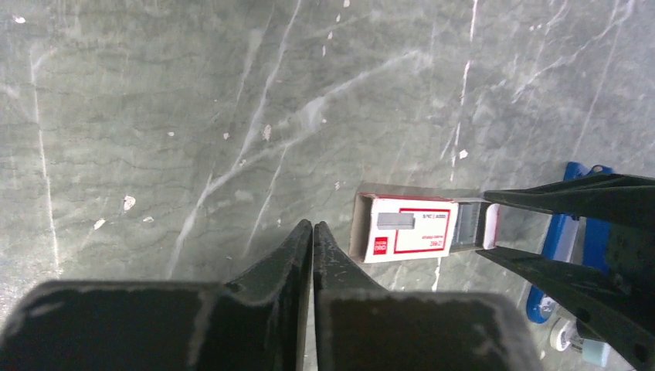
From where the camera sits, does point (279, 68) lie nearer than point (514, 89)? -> Yes
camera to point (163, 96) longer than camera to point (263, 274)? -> Yes
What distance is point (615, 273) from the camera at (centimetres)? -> 21 cm
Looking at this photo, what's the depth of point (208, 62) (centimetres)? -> 15 cm
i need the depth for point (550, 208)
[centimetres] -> 20 cm
